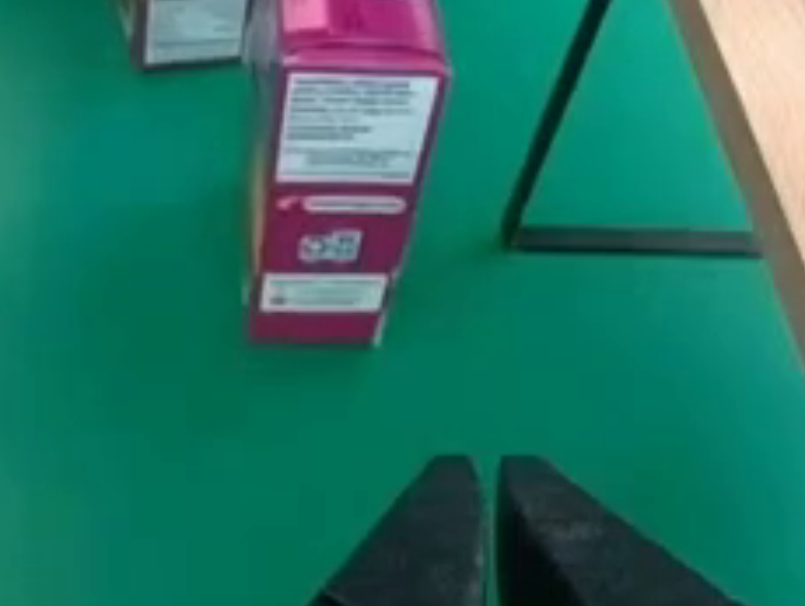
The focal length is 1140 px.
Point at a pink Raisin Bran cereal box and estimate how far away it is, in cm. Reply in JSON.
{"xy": [344, 29], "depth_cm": 27.4}
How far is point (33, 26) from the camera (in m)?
0.432
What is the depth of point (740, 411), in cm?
39.1
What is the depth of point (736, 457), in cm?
37.9
